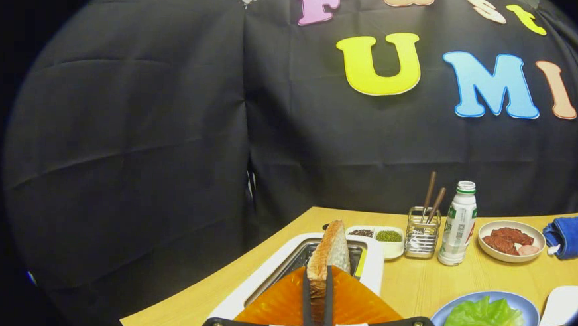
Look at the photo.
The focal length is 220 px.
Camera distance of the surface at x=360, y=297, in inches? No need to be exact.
3 in
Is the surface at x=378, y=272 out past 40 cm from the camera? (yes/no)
no
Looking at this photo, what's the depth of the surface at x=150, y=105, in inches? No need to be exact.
24 in
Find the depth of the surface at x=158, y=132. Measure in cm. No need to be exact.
65 cm
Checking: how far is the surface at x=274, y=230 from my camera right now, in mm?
1009 mm
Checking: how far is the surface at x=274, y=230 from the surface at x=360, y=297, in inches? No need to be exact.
39 in
